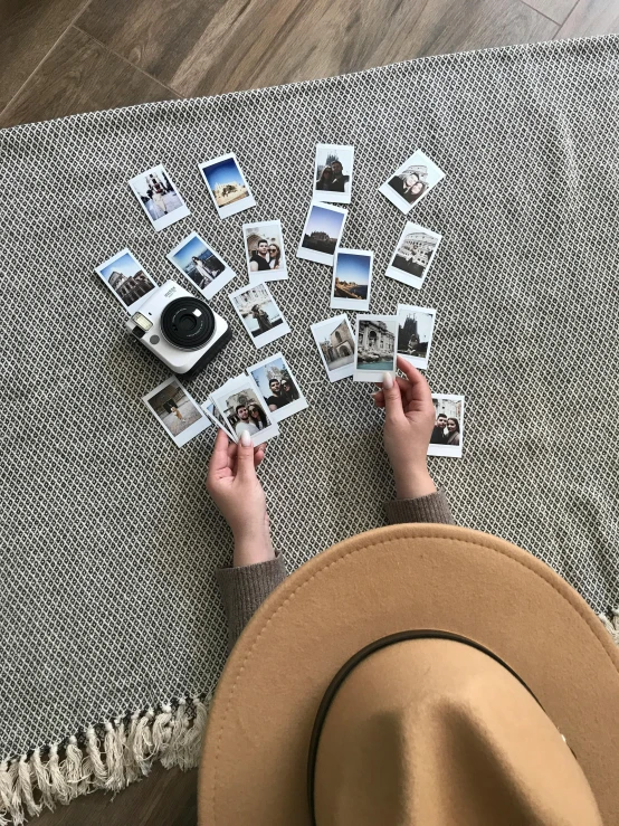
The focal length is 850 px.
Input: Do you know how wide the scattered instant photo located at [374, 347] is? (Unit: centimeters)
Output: Around 5.4 centimeters
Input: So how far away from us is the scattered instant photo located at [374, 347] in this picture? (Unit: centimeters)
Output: Around 111.5 centimeters
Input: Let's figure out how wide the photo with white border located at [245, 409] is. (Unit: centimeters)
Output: Around 5.7 centimeters
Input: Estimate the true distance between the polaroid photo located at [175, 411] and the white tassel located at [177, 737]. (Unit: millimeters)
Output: Around 405 millimeters
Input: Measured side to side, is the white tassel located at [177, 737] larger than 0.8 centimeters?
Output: Yes
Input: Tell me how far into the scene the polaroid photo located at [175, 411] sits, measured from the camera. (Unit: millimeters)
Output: Around 1102 millimeters
